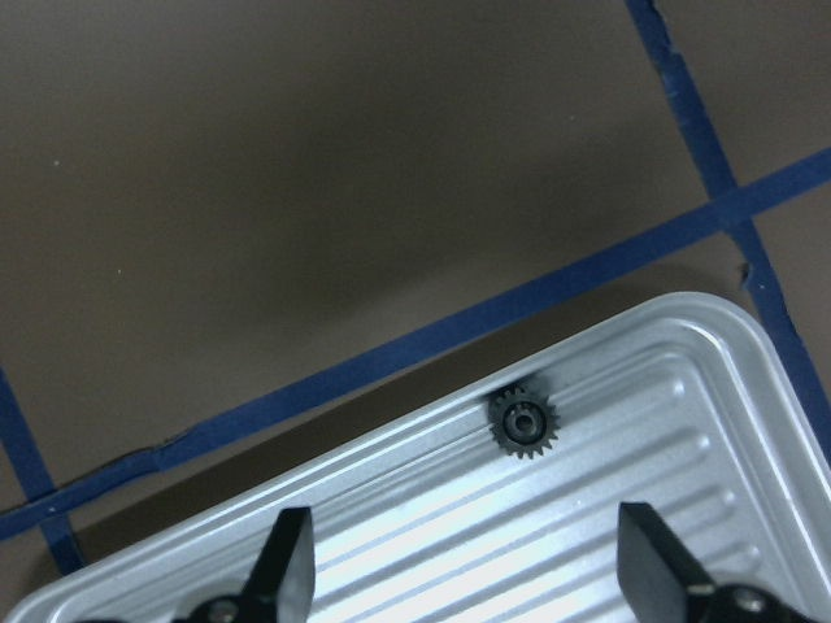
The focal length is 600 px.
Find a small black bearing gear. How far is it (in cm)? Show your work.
Pixel: (523, 422)
Opposite edges: (499, 395), (544, 448)
Size in the image = sqrt((544 - 499)**2 + (448 - 395)**2) = 70 px
Real size ~ 2.0 cm
Depth = focal length * real size / size in the image = 600 * 2.0 / 70 = 17.1 cm
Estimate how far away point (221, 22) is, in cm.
19.3
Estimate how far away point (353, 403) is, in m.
0.194
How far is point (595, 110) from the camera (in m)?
0.192
